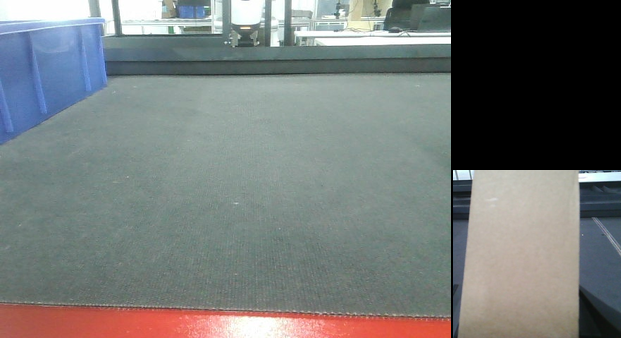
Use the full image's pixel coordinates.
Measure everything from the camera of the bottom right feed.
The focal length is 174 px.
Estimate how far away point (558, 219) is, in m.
0.079
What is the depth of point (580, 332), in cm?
8.1
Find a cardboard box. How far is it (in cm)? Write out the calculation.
Pixel: (521, 257)
Endpoints: (466, 253), (578, 253)
Size in the image = 578 − 466 = 112 px
Real size ≈ 5.2 cm
Distance = focal length × real size / size in the image = 174 × 5.2 / 112 = 8.1 cm
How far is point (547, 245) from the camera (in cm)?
7.8
